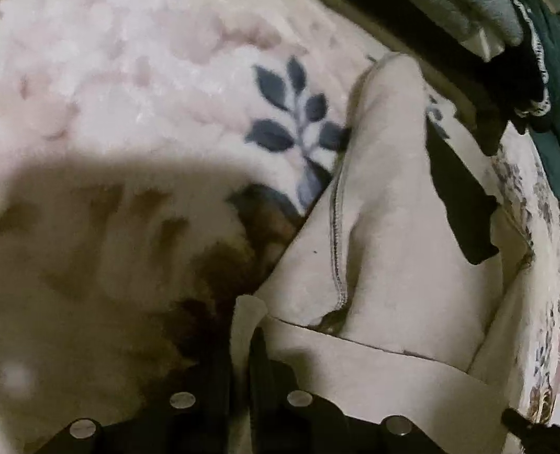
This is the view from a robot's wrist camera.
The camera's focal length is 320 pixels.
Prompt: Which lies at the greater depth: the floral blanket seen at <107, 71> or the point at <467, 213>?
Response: The point at <467, 213>.

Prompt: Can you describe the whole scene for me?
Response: A pale, off-white garment with visible seams and a dark patch lies on soft fabric printed with flowers and bluish-grey leaves. Dark gripper parts with round metal fasteners reach in from the bottom edge, where a fold of the pale cloth sticks up between them. More dark objects and some patterned fabric are visible toward the upper right, and a shadow falls across the left side.

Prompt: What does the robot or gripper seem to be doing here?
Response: Handling or folding a garment

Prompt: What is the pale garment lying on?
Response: A floral-patterned fabric

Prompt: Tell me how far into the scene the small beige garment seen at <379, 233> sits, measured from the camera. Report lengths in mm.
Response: 154 mm.

